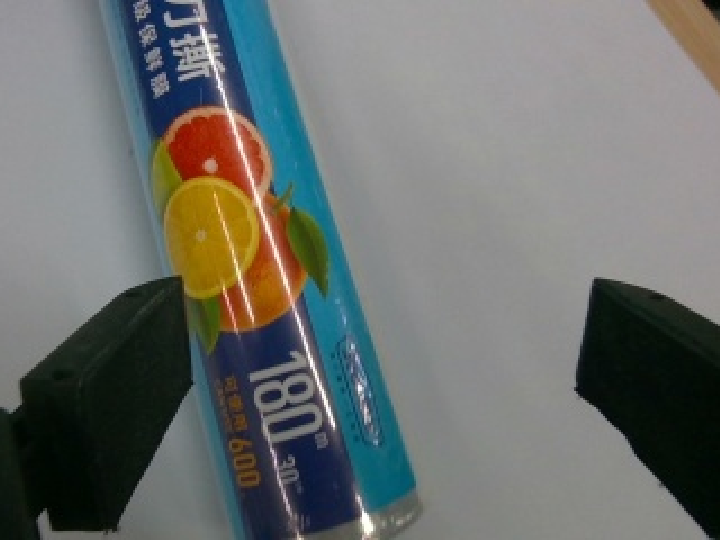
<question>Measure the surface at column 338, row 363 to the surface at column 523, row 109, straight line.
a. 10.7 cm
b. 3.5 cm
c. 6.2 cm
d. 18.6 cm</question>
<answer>d.</answer>
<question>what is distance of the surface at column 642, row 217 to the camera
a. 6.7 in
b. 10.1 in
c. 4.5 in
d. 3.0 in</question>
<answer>b.</answer>
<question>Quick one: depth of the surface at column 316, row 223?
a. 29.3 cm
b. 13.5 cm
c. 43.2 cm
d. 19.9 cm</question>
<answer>b.</answer>
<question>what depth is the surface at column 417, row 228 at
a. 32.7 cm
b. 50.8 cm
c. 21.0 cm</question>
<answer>c.</answer>
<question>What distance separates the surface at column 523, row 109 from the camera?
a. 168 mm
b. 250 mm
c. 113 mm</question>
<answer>b.</answer>
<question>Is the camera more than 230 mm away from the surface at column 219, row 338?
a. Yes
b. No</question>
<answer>b.</answer>
